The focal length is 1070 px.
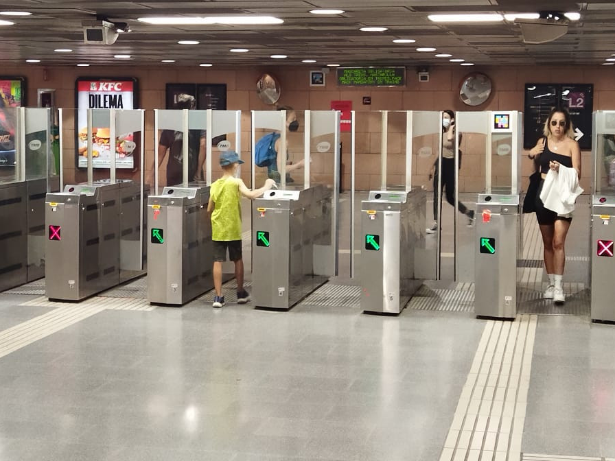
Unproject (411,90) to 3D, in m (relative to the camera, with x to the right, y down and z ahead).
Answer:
(2.11, -2.87, 21.96)

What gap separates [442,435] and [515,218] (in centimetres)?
366

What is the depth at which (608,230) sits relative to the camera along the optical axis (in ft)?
28.2

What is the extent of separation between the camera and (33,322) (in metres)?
8.58

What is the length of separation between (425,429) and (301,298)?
4.17m

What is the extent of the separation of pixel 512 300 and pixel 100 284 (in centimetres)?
383

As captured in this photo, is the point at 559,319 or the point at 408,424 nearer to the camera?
the point at 408,424

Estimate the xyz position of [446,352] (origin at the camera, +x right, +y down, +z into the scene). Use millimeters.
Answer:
(974, 860, 7627)

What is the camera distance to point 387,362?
728 cm

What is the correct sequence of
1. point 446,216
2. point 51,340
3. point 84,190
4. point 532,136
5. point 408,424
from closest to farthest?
1. point 408,424
2. point 51,340
3. point 84,190
4. point 446,216
5. point 532,136

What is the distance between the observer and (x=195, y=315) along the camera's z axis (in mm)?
9030

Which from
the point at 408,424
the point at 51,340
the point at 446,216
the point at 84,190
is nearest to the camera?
the point at 408,424

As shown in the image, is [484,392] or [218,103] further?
[218,103]

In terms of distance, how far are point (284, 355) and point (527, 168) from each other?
1307 cm

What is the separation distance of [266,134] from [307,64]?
9894 millimetres

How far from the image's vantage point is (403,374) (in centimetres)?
694

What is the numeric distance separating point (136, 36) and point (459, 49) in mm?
5355

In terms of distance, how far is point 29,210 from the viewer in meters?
10.8

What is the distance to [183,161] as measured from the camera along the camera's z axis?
1088 centimetres

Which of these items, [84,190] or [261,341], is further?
[84,190]

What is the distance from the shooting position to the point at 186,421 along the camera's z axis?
575 cm

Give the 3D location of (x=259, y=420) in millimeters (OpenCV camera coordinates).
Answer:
(-263, 1020, 5791)

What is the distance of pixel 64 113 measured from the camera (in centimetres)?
2266
